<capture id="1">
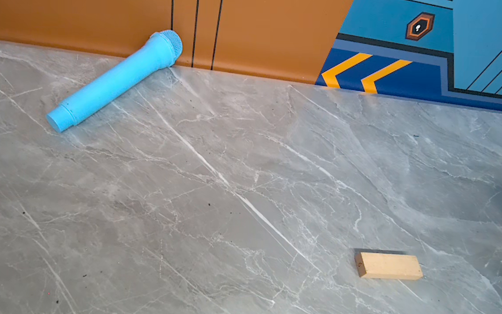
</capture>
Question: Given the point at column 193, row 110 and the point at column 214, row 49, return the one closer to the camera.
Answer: The point at column 193, row 110.

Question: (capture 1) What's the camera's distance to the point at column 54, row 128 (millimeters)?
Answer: Roughly 366 millimetres.

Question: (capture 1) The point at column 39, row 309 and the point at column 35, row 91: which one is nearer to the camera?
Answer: The point at column 39, row 309.

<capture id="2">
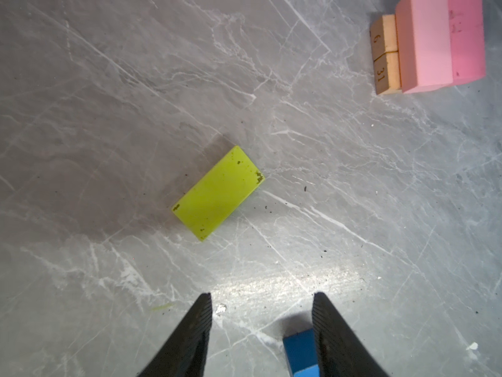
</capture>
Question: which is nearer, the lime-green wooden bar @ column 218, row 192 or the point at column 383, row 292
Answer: The lime-green wooden bar @ column 218, row 192.

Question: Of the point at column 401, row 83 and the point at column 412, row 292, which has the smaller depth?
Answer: The point at column 401, row 83.

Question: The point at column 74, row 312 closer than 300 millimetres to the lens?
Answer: Yes.

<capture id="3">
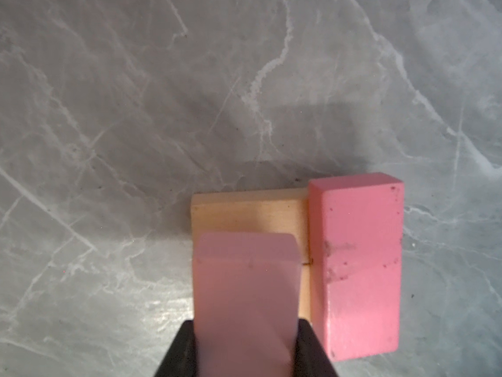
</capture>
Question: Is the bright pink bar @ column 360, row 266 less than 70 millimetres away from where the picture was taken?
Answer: No.

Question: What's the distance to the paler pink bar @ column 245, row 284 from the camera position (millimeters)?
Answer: Roughly 81 millimetres.

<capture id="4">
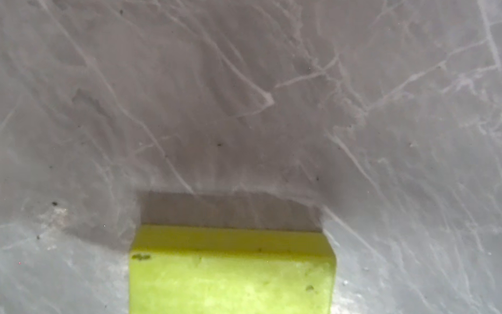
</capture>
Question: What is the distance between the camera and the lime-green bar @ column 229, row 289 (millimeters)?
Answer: Roughly 107 millimetres.

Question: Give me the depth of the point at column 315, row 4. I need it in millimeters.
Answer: Roughly 102 millimetres.

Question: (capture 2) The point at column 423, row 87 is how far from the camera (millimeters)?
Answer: Roughly 145 millimetres.

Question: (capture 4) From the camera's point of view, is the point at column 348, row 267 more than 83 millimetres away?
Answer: Yes.

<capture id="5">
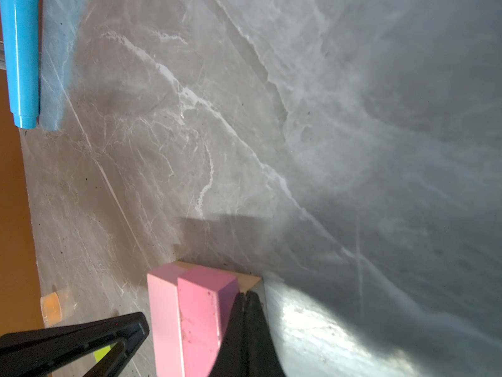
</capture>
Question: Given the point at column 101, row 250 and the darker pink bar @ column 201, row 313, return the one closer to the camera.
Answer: The darker pink bar @ column 201, row 313.

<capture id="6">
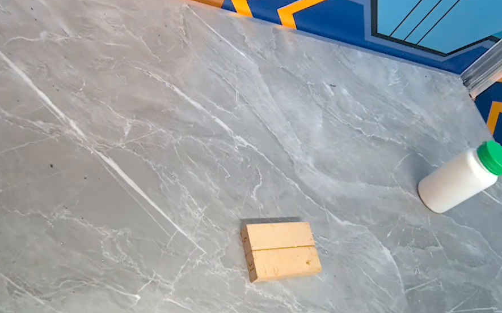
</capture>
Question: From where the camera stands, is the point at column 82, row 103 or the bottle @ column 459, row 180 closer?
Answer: The point at column 82, row 103.

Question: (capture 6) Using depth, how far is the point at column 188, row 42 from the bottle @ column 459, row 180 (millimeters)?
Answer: Roughly 380 millimetres.

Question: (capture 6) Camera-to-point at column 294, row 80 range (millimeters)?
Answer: Roughly 536 millimetres.

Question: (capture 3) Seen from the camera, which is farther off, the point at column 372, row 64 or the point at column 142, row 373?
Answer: The point at column 142, row 373.

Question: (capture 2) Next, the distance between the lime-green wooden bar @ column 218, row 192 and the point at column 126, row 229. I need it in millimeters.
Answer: Roughly 71 millimetres.

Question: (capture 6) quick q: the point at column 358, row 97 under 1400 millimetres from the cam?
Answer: Yes.

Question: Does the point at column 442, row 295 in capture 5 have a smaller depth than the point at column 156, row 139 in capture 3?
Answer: Yes.

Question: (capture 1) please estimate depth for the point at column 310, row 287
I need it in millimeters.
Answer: Roughly 326 millimetres.

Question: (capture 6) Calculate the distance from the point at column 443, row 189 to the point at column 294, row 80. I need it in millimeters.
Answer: Roughly 241 millimetres.

